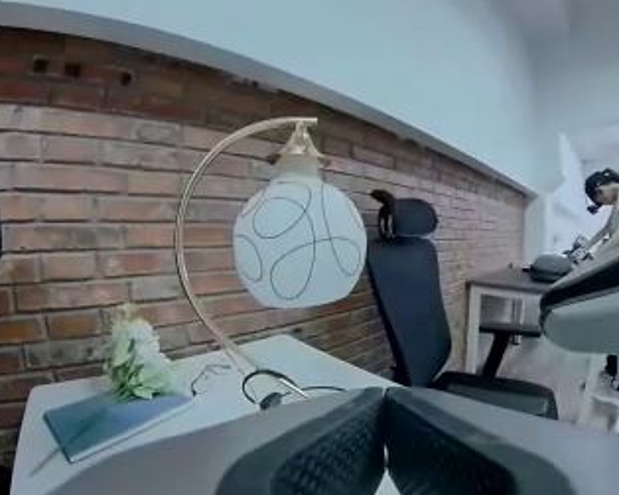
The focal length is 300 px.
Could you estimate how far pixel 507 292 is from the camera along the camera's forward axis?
4.544ft

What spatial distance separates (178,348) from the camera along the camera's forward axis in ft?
2.299

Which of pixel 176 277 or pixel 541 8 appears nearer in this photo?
pixel 176 277

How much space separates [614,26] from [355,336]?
3590 mm

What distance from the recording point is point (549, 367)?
1683 mm

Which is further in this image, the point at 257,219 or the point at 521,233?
the point at 521,233

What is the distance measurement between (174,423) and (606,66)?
3.710m

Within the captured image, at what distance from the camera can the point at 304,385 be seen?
21.25 inches

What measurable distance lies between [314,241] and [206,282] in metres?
0.568

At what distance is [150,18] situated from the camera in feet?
1.626

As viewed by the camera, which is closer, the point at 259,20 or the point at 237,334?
the point at 259,20

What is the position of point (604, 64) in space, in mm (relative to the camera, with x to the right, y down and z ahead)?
(2633, -1791, 1627)

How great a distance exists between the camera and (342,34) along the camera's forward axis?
774mm

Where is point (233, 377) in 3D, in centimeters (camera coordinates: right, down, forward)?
(-15.8, 25.6, 57.8)

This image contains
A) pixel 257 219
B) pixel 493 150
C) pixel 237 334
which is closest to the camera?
pixel 257 219

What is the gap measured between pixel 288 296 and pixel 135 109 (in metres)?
0.633

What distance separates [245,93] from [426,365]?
3.225 feet

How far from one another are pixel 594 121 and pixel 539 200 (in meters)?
0.969

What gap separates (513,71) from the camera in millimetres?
1769

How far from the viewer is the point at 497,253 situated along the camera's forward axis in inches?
75.72

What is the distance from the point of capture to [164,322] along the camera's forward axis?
683 millimetres

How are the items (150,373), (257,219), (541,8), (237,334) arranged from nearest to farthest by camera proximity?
(257,219) < (150,373) < (237,334) < (541,8)

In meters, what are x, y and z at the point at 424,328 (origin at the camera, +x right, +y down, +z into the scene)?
(0.376, 0.275, 0.919)
